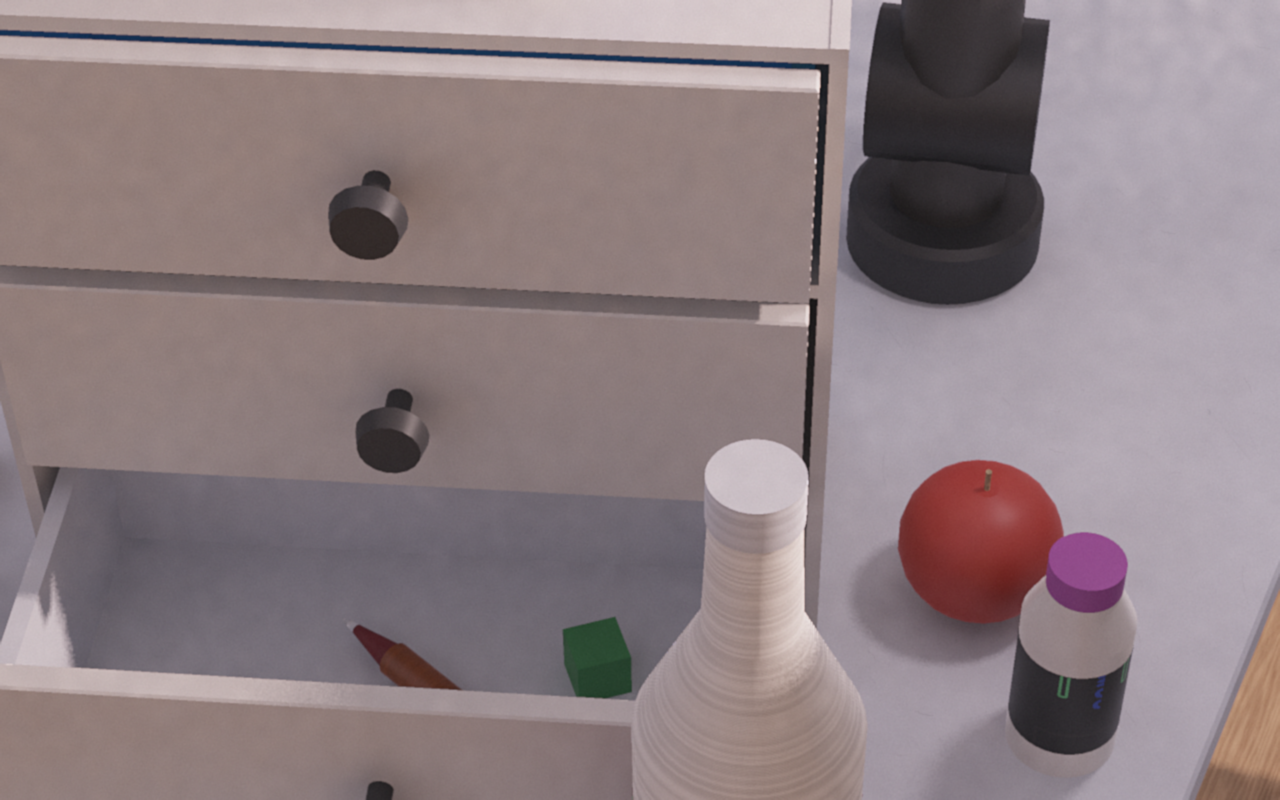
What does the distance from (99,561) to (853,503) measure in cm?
33.0

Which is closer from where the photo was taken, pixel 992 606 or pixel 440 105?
pixel 440 105

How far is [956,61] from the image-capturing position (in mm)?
1160

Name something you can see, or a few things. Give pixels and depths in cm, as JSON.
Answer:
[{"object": "cube", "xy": [597, 659], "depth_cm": 105.4}]

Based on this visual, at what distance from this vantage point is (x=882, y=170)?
126.8 centimetres

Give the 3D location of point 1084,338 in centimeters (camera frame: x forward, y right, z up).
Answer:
(123.3, 21.1, 2.9)

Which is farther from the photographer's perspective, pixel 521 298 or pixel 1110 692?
pixel 1110 692

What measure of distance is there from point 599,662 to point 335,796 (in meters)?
0.13

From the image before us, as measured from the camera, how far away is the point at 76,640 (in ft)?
3.50

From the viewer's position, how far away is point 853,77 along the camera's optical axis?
54.27 inches

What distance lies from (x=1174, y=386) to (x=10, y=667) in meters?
0.55

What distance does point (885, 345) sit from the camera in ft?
4.04

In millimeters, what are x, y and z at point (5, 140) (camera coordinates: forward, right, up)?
(905, -221, 90)

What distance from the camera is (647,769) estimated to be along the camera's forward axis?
82.2cm

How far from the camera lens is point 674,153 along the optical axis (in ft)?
2.90

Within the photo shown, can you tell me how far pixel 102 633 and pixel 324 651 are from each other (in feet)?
0.31

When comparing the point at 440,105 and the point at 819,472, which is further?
the point at 819,472

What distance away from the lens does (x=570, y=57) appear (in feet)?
3.38
